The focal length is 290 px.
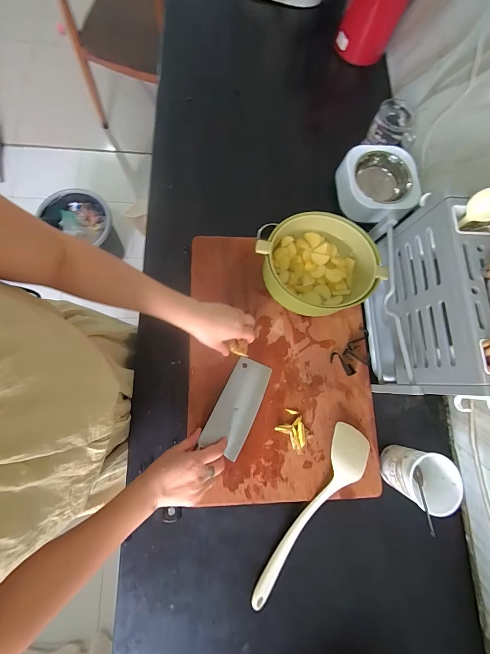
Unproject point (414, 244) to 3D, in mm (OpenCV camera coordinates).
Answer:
(301, -150, 521)

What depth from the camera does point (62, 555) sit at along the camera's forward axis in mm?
351

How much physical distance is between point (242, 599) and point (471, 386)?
0.486 metres

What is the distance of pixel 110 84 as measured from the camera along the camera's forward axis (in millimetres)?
1333

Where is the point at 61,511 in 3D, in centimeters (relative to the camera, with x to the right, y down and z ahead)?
(-17.5, 17.4, 28.8)

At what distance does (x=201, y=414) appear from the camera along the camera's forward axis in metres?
0.525

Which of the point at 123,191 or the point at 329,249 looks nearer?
the point at 329,249

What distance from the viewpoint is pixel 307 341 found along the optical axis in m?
0.577

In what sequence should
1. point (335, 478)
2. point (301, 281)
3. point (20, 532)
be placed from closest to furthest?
1. point (20, 532)
2. point (335, 478)
3. point (301, 281)

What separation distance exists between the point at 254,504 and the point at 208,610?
0.175 m

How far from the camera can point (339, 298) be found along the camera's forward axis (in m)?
0.563

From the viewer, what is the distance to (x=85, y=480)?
12.31 inches

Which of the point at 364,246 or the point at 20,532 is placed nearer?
the point at 20,532

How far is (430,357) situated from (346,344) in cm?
14.0

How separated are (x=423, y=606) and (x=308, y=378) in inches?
17.06

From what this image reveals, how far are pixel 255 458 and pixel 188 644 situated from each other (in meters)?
0.295

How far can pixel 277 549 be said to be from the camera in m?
0.515

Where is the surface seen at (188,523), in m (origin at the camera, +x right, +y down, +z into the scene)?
(-0.097, 0.332, 0.523)

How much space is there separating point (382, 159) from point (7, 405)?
0.750 m

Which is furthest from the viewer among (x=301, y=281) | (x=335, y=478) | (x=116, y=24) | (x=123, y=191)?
(x=123, y=191)

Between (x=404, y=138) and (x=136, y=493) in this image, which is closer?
(x=136, y=493)

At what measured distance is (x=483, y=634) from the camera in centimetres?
53.5

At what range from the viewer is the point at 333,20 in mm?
722
